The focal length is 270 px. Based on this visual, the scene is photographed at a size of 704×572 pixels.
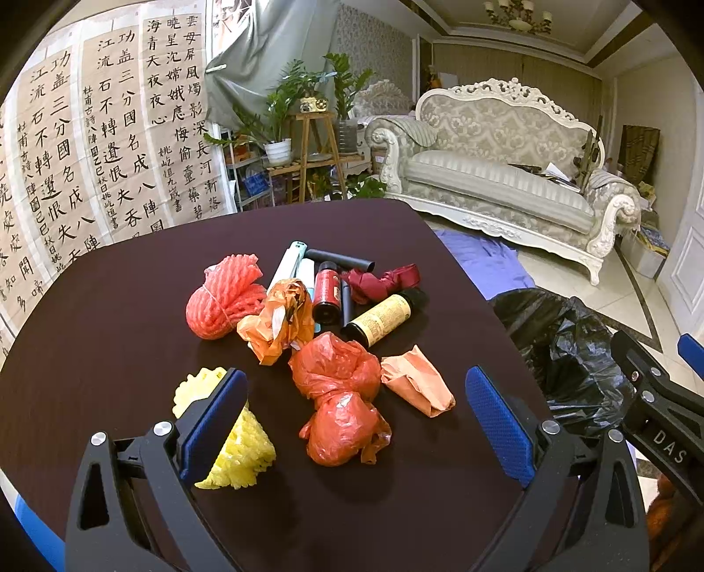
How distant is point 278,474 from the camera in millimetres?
129

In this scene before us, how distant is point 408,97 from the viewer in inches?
136.00

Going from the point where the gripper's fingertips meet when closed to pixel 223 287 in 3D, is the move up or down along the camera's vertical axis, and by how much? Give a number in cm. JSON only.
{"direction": "up", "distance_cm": 4.2}

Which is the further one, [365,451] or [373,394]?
[373,394]

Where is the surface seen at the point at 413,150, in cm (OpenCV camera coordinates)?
(37.8, -96.1, 156.4)

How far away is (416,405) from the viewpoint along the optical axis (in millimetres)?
158

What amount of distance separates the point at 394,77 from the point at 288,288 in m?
4.413

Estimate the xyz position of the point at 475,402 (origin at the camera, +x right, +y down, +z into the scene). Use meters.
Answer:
(0.050, 0.045, 0.100)

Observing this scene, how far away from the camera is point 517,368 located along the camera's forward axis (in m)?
0.180

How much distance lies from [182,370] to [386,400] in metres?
0.164

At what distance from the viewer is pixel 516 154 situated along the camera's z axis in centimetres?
157.3

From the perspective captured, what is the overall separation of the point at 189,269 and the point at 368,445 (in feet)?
0.986

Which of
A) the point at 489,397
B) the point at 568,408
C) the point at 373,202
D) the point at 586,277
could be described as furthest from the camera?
the point at 586,277

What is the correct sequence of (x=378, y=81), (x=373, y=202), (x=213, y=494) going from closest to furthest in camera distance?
1. (x=213, y=494)
2. (x=373, y=202)
3. (x=378, y=81)

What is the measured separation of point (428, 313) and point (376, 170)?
279.1cm

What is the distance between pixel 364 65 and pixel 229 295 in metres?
3.769

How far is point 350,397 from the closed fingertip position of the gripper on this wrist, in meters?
0.020

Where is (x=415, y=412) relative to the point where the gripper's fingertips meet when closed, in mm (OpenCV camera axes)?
(38, 41, 31)

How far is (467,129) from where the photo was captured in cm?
169.1

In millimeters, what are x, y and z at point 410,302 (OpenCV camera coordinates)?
(45, 5, 220)

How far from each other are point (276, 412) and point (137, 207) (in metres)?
1.120

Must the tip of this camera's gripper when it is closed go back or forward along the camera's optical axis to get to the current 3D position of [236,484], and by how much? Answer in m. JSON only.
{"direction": "back", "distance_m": 0.025}

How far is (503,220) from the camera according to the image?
1422mm

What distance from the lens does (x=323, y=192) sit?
1512 millimetres

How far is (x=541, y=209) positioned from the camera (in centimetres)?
121.4

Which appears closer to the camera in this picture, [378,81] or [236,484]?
[236,484]
